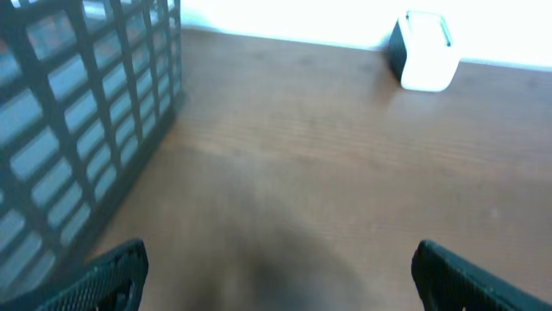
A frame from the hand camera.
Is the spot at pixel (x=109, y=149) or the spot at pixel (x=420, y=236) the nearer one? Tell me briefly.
The spot at pixel (x=109, y=149) is nearer.
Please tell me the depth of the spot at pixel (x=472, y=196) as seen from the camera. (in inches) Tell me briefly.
It's 12.2 inches away.
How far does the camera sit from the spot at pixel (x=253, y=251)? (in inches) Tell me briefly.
Maybe 9.4 inches.
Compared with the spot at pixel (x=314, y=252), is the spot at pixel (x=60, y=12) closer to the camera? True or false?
True
